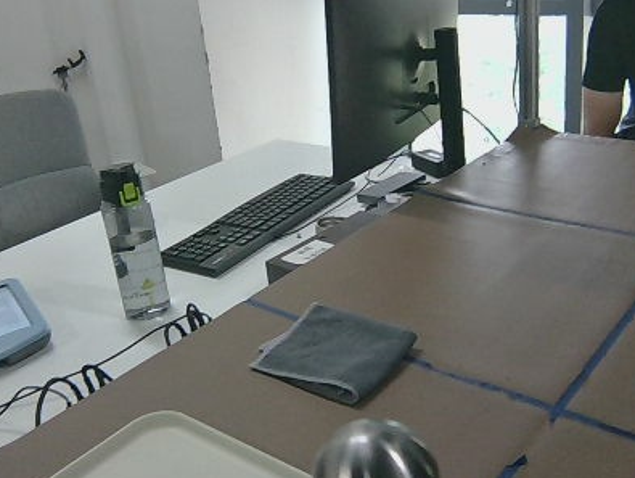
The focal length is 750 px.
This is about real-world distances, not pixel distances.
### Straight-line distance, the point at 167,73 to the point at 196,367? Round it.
roughly 76 inches

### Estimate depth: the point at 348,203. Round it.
roughly 57 inches

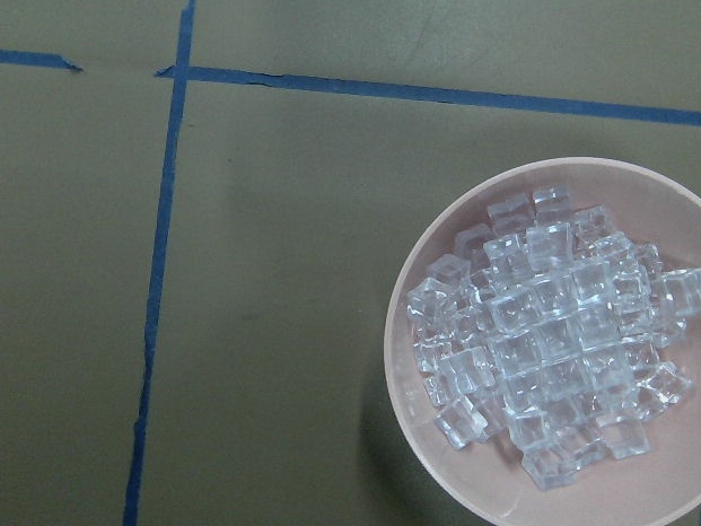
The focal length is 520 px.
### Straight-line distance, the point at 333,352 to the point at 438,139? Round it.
roughly 7 inches

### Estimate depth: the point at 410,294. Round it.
roughly 12 inches

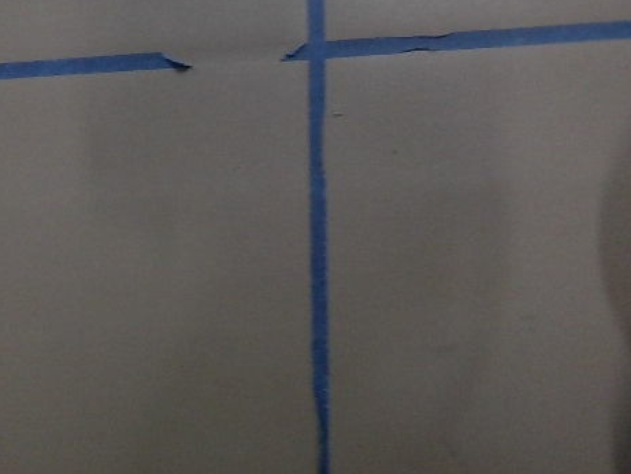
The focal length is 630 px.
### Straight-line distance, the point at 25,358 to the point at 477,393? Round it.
roughly 10 inches

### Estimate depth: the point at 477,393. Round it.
roughly 14 inches

